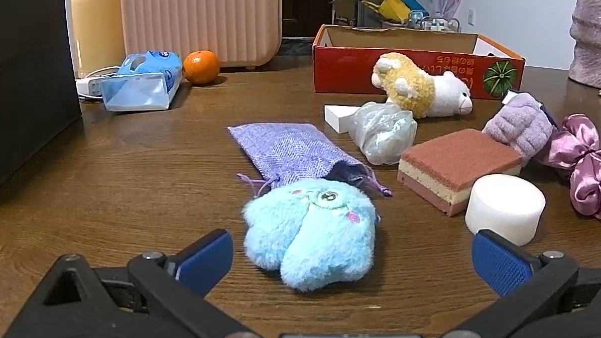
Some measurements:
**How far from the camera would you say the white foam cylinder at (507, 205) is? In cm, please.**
25.1cm

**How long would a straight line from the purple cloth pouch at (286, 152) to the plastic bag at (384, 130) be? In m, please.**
0.097m

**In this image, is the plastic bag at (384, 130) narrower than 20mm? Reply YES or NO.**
NO

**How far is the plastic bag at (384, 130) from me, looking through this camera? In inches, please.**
13.7in

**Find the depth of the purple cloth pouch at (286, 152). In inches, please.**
12.0in

